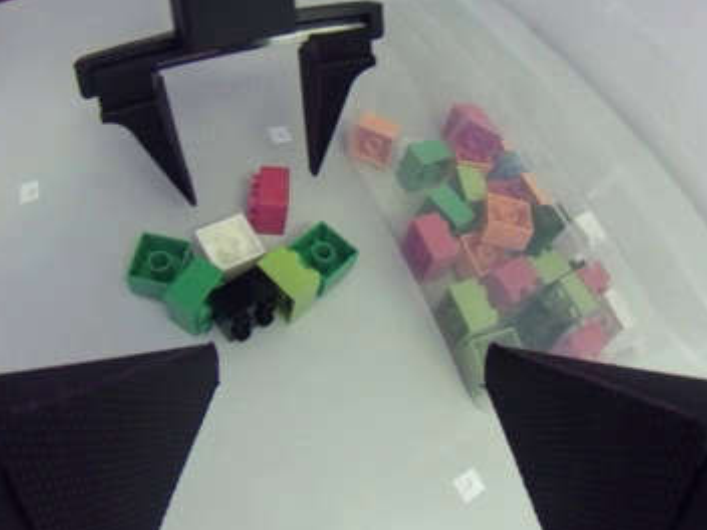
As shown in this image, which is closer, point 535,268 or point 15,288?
point 535,268

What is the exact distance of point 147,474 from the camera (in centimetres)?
7.2

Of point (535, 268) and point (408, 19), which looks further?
point (408, 19)

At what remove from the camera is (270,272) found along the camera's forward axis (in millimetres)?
244

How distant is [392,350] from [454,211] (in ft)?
0.31

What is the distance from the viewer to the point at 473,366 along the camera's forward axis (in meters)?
0.25

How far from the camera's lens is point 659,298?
109mm

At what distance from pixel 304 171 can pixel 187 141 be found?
9.3 cm

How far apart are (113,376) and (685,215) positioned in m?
0.32

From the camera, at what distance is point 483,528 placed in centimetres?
22.1

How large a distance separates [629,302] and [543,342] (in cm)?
5.8

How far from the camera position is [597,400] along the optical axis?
0.194ft

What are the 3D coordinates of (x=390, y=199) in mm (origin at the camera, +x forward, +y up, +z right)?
(297, 43, 24)

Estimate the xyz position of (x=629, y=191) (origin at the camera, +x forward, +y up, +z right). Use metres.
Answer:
(0.116, 0.021, 0.081)

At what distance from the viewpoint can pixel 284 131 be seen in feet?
1.14

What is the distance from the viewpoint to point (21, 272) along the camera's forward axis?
23.6 cm

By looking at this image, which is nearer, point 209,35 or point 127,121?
point 209,35

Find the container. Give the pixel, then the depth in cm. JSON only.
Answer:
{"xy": [615, 101], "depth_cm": 27.1}
